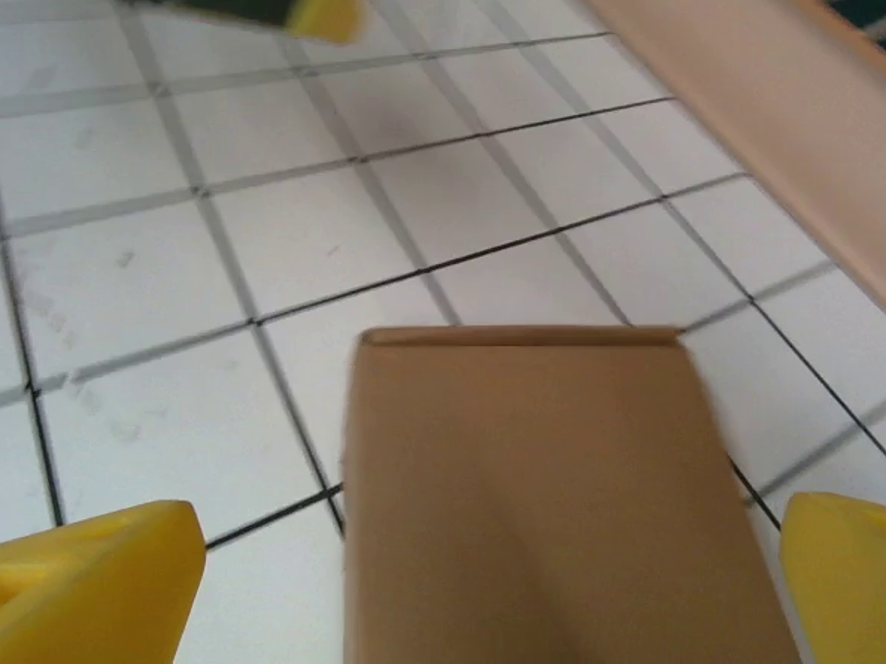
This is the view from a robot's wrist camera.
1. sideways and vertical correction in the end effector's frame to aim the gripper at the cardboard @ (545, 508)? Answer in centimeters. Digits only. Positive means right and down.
[+2.5, +10.4]
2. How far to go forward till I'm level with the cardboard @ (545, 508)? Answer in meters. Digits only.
0.109
